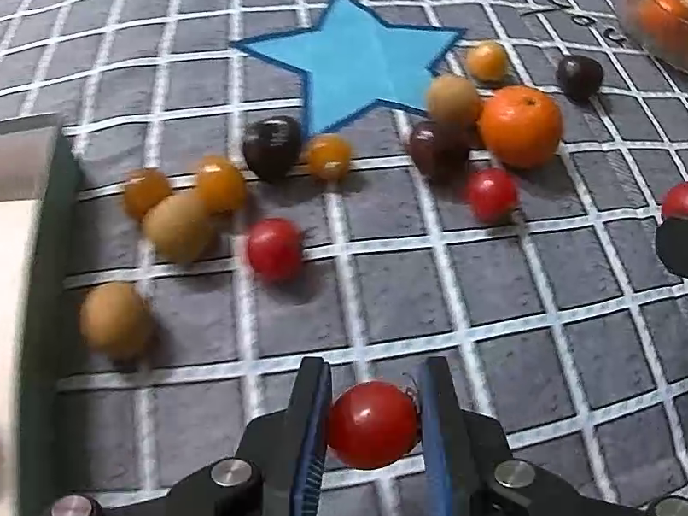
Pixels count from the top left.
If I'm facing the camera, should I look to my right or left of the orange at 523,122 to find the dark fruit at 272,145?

Right

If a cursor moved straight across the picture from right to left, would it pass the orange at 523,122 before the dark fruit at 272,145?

Yes

